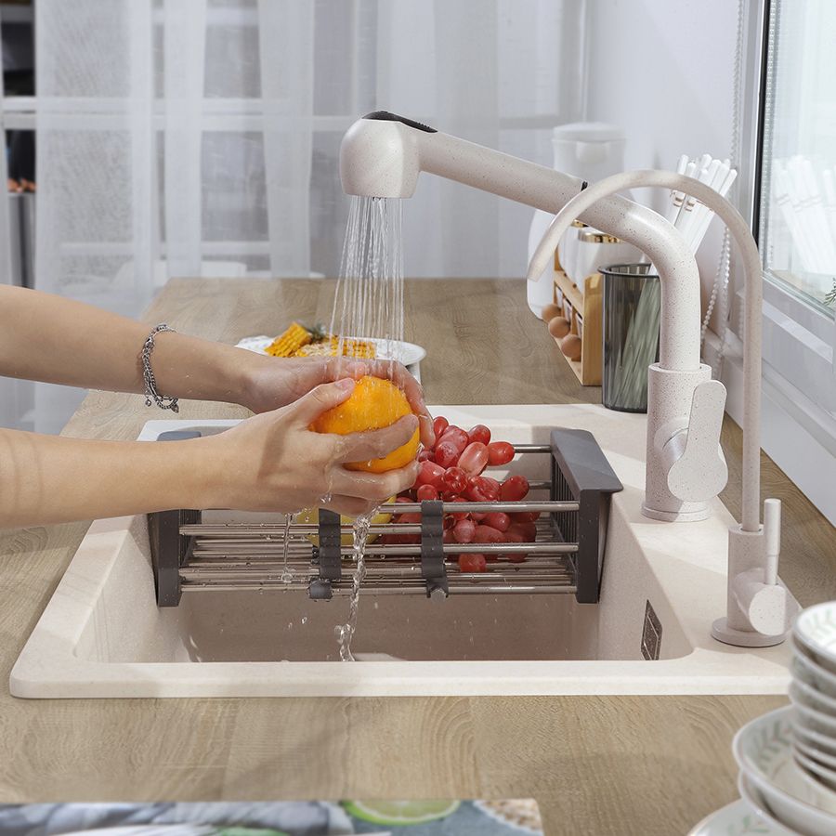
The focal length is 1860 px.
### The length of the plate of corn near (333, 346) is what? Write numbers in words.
twenty-two centimetres

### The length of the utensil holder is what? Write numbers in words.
sixteen centimetres

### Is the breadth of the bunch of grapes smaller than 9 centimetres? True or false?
false

